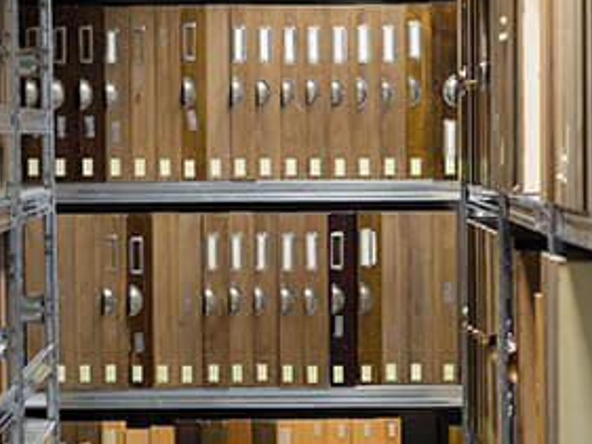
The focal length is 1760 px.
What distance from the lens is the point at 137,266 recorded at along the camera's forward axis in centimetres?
397

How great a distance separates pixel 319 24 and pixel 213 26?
0.24m

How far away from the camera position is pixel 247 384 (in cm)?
401

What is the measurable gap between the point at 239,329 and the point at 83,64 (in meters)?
0.69

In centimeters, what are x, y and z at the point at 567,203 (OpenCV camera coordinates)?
(34, -2, 219)

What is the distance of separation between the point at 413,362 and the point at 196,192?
628 millimetres

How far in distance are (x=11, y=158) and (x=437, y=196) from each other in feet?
3.83

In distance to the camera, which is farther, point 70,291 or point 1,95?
point 70,291

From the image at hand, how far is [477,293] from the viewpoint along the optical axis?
340 centimetres

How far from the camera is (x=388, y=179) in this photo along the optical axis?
4.01 metres

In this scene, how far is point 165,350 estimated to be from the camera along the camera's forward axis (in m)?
3.99

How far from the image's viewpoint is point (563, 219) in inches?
89.5

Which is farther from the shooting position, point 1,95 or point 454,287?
point 454,287

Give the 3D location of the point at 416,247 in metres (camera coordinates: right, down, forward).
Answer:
(0.27, 0.06, 3.99)

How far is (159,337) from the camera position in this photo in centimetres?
398

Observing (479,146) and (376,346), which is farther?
(376,346)

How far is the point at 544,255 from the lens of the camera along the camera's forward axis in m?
2.42

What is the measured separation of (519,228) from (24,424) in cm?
100

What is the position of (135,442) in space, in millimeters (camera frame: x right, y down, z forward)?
(-359, 496, 3941)

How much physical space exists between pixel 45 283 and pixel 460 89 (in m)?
0.94

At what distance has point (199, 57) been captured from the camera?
397 cm
